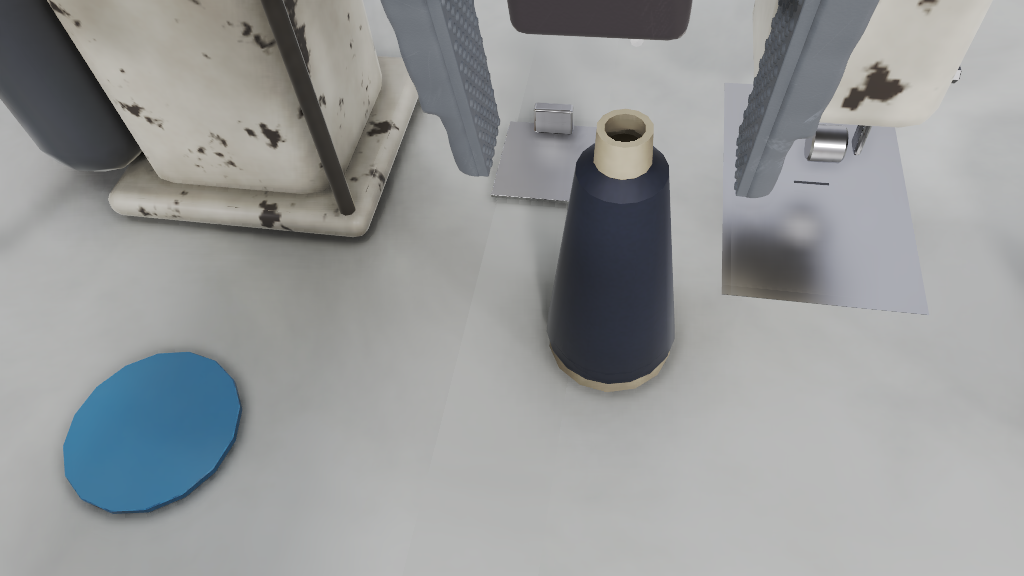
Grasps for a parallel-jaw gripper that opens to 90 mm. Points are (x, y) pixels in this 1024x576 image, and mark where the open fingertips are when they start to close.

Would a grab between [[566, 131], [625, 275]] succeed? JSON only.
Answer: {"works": true}

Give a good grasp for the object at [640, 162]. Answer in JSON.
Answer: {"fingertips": [[541, 210], [700, 199]]}

